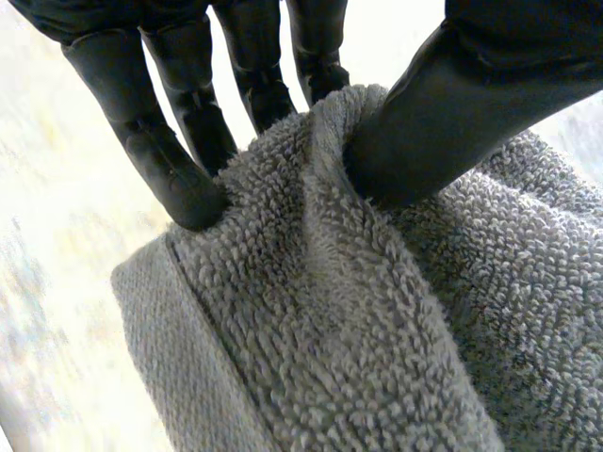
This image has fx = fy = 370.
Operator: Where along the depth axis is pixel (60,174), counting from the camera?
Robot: 58.0 centimeters, roughly.
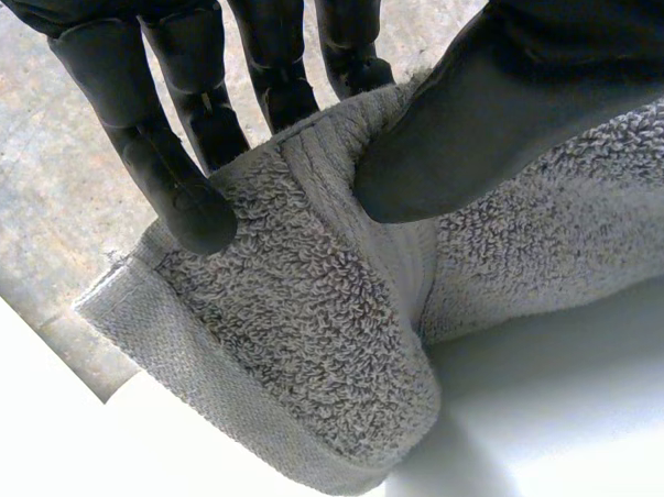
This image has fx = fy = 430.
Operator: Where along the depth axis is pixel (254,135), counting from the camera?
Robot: 63.7 centimeters, roughly.
